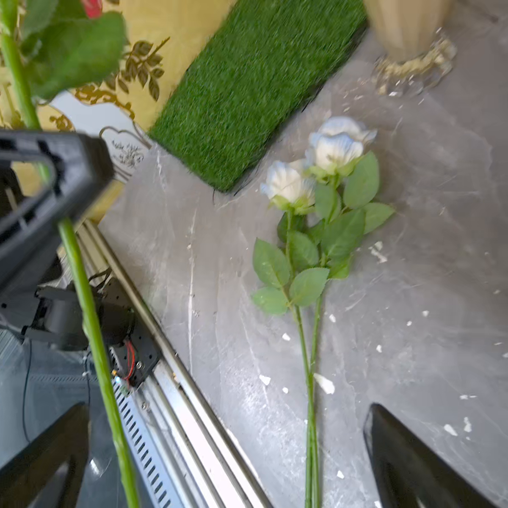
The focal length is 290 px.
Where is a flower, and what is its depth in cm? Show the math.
Pixel: (288, 189)
Opposite edges: (260, 187), (314, 187)
Size in the image = 314 - 260 = 54 px
True size ~ 6.9 cm
Depth = focal length * true size / size in the image = 290 * 6.9 / 54 = 37.1 cm
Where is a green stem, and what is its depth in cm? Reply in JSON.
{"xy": [65, 223], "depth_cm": 10.3}
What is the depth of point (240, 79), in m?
0.54
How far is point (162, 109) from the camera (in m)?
0.66
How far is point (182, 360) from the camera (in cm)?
41.5
